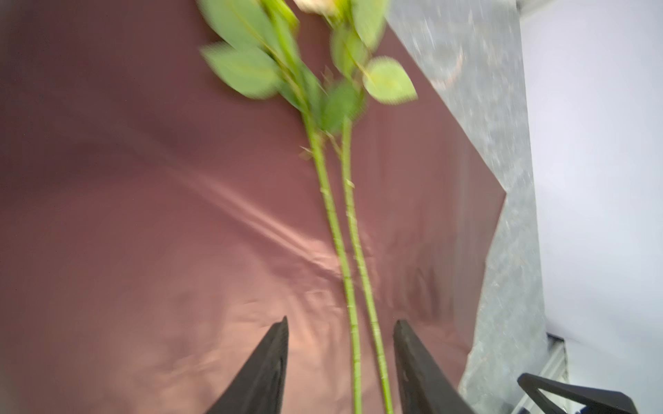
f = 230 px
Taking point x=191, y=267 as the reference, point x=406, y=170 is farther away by 11.9 cm.
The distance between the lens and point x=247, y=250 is 20.0 cm.
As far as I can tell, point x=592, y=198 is 44.7 cm from the camera.
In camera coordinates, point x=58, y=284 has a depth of 14.4 cm.
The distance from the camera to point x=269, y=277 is 20.9 cm.
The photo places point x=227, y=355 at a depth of 19.1 cm.
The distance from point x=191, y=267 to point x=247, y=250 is 4.2 cm.
